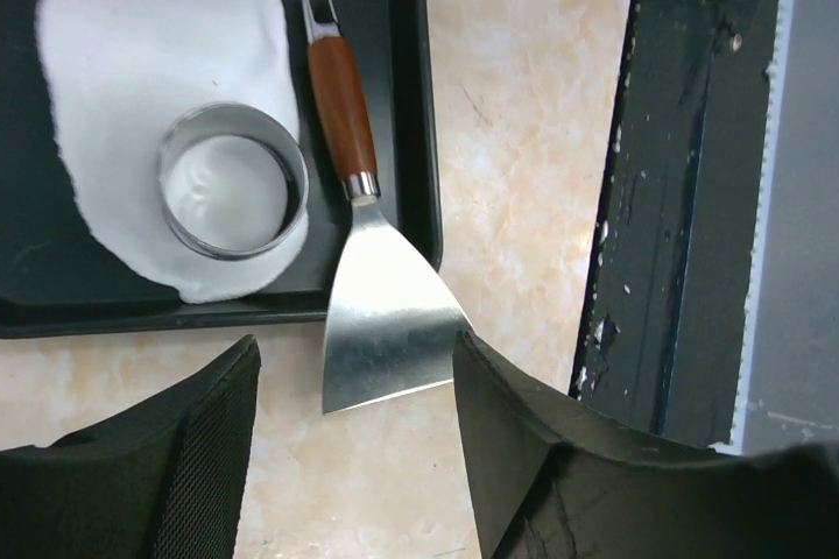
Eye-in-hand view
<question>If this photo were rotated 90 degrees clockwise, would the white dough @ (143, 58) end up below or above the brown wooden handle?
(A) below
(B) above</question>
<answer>B</answer>
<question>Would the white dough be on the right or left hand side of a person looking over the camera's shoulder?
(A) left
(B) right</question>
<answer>A</answer>
